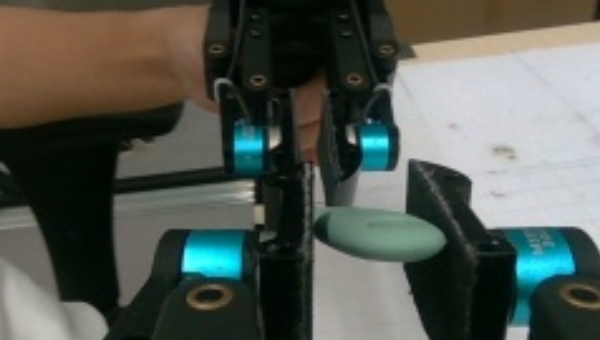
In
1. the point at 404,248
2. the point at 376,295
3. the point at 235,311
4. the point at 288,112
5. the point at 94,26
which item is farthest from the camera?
the point at 94,26

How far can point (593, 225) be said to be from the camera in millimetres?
338

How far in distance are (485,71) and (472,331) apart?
0.493 m

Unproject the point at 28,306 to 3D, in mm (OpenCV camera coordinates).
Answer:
(-208, 105, 418)

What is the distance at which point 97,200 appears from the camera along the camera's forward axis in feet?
1.621

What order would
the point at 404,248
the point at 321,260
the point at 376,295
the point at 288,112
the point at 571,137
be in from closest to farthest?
the point at 404,248
the point at 288,112
the point at 376,295
the point at 321,260
the point at 571,137

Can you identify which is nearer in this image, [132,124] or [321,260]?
[321,260]

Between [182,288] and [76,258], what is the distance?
49.1cm

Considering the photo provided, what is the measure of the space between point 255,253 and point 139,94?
0.322 meters

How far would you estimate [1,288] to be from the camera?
0.420 metres

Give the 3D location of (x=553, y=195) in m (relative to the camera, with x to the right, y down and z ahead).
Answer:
(0.171, 0.017, 0.368)

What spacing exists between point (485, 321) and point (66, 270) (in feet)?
1.684

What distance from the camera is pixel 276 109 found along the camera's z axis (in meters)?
0.181

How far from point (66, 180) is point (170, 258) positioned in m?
0.425

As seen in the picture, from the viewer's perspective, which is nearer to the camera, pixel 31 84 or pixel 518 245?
pixel 518 245

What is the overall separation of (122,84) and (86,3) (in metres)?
2.442

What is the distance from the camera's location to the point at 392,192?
39.0cm

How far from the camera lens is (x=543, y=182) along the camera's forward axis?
14.94 inches

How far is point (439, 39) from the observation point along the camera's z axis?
1.997 m

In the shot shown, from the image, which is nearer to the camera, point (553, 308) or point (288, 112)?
point (553, 308)

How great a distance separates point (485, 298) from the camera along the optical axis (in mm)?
82

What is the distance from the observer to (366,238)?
9.5 centimetres

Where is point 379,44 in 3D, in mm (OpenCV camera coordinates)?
(29, -46, 202)
